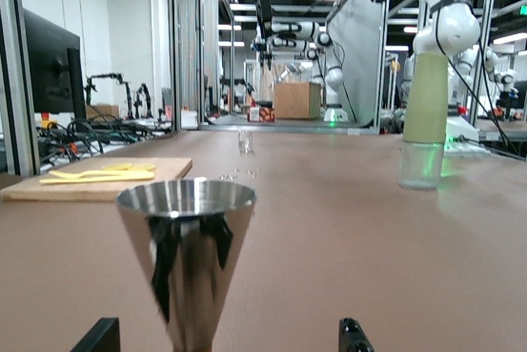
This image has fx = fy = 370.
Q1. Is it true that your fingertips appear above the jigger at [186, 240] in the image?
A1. No.

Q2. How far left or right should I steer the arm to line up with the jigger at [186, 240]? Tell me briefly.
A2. Estimate: 9 millimeters to the left.

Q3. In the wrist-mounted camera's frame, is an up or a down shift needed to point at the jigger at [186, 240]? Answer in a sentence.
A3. Shift up.

